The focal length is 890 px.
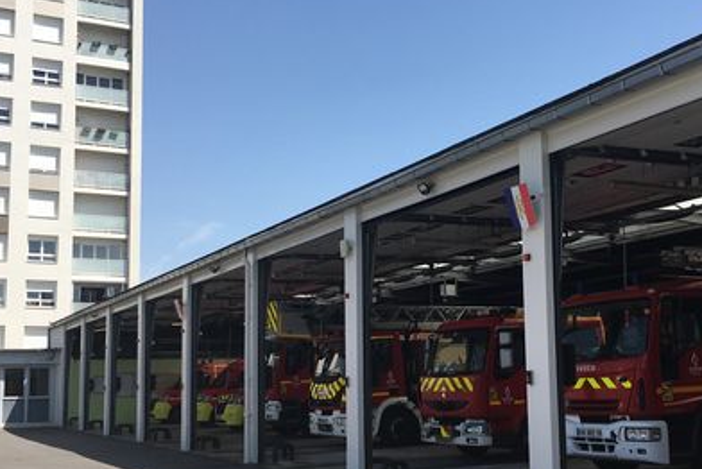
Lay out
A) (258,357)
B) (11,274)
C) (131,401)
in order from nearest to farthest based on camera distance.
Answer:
1. (258,357)
2. (131,401)
3. (11,274)

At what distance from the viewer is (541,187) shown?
371 inches

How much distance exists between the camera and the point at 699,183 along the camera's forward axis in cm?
1130

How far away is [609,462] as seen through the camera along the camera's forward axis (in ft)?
43.8

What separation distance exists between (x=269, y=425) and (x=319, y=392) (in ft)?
14.6

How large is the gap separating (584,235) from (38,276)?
3938 centimetres

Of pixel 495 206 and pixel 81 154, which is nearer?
pixel 495 206

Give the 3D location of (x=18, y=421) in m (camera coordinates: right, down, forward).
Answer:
(-12.50, 7.07, 34.00)

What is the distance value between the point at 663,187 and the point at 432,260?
24.4 feet

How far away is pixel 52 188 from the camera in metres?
49.9

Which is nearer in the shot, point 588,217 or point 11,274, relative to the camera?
point 588,217

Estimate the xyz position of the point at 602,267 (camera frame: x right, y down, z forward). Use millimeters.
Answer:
(5225, 686, 18304)

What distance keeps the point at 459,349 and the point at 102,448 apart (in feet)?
34.8

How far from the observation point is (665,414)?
1088cm

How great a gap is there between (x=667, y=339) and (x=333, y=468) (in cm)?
681

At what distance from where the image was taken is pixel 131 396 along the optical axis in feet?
110

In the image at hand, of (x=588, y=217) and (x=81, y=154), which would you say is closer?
(x=588, y=217)

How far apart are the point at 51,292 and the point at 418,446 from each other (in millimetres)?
34337

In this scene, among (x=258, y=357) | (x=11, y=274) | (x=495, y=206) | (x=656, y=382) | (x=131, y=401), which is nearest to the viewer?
(x=656, y=382)

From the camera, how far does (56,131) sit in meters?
50.8

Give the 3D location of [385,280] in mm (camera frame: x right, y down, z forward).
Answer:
(845, 1100, 21409)

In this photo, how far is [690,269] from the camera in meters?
12.7

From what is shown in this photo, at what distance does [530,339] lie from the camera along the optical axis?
373 inches
